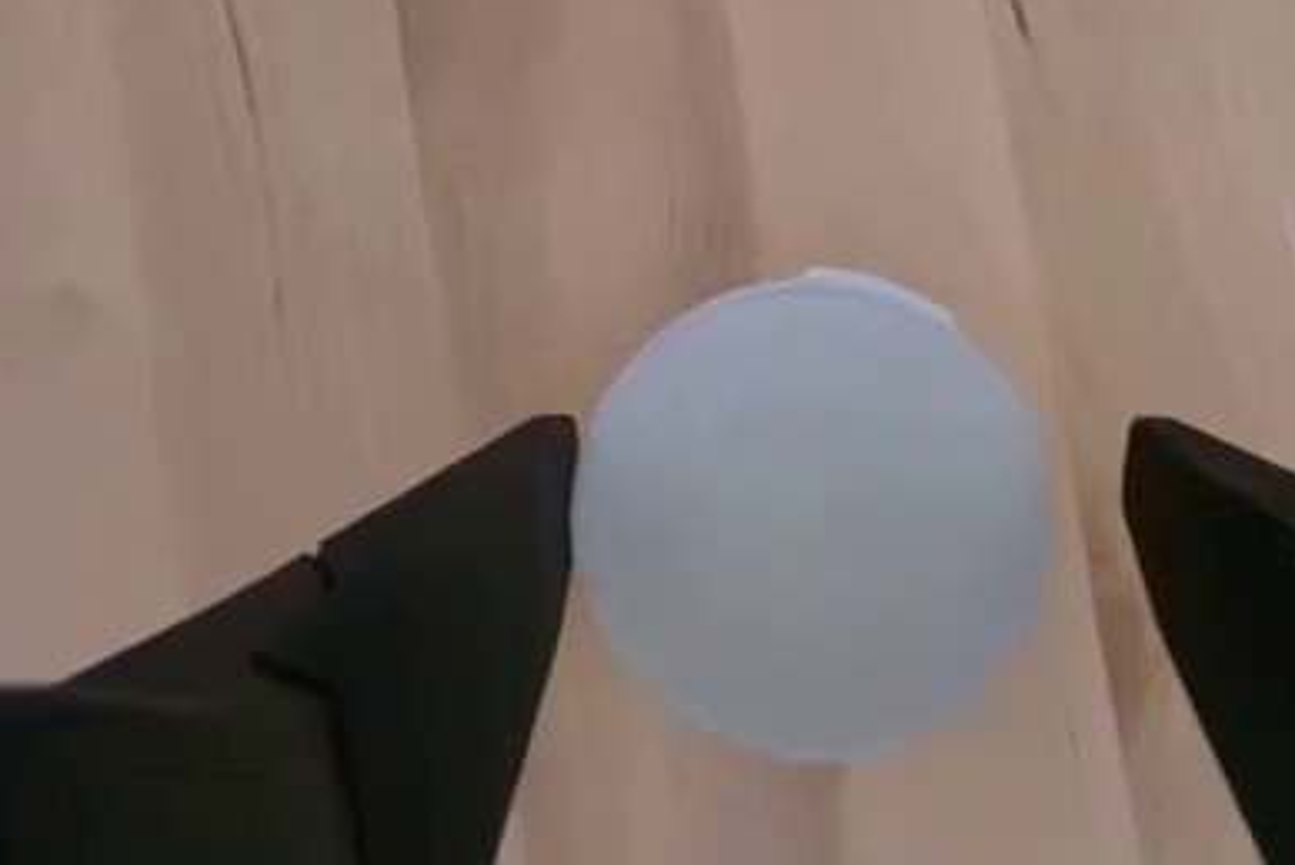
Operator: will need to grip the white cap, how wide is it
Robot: The estimated width of the white cap is 4.4 centimetres.
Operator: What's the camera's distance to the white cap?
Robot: Along the camera's viewing axis, the white cap is 9.9 centimetres out.
